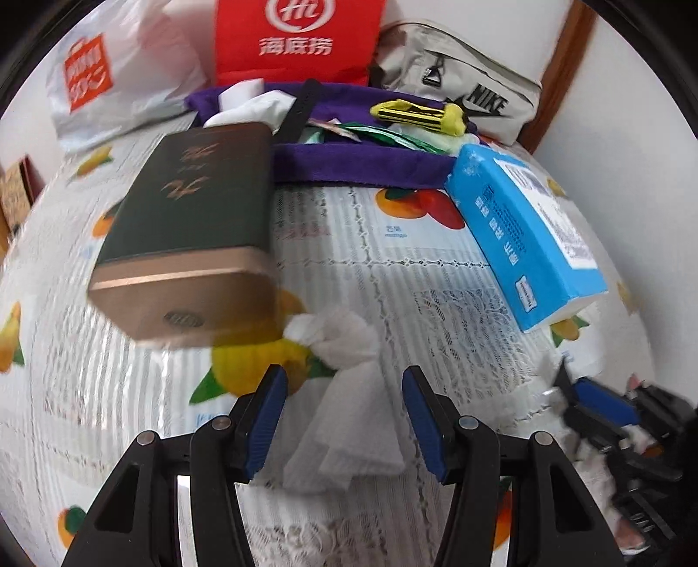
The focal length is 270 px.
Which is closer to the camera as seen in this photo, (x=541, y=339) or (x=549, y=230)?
(x=549, y=230)

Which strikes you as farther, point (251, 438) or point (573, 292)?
point (573, 292)

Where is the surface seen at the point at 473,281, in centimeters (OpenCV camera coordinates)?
(9.5, -1.6, 18.1)

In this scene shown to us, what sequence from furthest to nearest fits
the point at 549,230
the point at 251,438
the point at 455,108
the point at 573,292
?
the point at 455,108 → the point at 549,230 → the point at 573,292 → the point at 251,438

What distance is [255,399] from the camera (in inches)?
3.48

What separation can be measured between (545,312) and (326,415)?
149 millimetres

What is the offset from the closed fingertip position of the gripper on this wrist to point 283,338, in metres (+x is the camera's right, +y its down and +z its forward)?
(-0.031, -0.017, 0.005)

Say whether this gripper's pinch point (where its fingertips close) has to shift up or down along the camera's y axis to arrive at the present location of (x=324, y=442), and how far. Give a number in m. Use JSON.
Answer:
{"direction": "down", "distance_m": 0.022}

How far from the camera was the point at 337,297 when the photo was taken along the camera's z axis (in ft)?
0.504

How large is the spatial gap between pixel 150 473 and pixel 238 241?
78 mm

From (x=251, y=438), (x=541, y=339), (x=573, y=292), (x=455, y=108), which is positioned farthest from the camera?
(x=455, y=108)

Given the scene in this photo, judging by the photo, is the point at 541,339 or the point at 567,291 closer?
the point at 567,291

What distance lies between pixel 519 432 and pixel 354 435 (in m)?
0.111

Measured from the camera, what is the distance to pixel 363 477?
0.106 metres

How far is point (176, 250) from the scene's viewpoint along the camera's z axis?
7.8 centimetres

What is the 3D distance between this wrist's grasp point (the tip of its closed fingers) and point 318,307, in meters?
0.040

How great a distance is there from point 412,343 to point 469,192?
14.3 centimetres

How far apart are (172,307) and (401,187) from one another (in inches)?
7.88

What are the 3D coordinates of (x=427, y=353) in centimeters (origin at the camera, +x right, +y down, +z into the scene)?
(4.7, 2.9, 14.4)

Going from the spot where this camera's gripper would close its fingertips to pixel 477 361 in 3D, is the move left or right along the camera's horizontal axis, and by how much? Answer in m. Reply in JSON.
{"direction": "right", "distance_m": 0.081}

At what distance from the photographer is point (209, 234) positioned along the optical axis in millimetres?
83

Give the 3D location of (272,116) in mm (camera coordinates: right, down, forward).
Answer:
(-61, -158, 181)

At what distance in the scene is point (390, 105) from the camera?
0.856ft

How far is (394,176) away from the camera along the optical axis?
7.94 inches

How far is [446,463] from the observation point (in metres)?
0.063

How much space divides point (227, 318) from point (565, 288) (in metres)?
0.184

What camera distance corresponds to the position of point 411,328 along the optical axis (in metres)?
0.151
